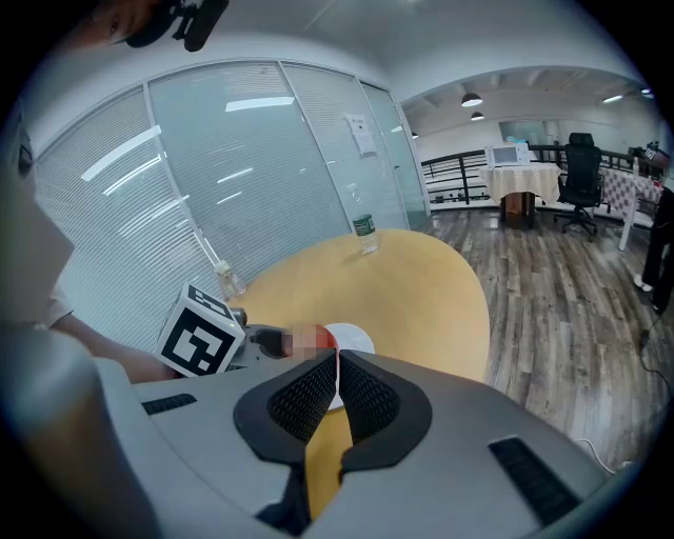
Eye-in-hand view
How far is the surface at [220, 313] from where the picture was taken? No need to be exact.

13 centimeters.

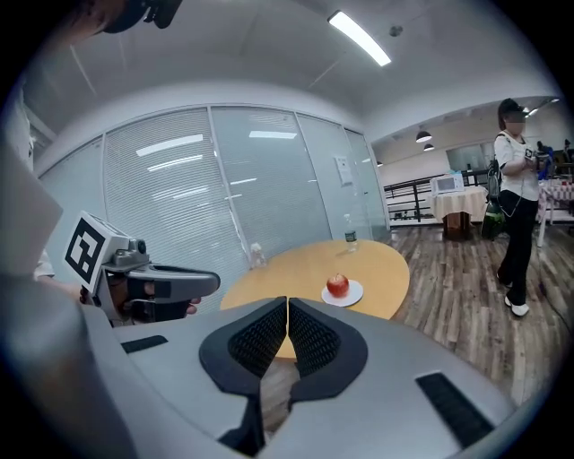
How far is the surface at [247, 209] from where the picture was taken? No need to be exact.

118 centimeters.

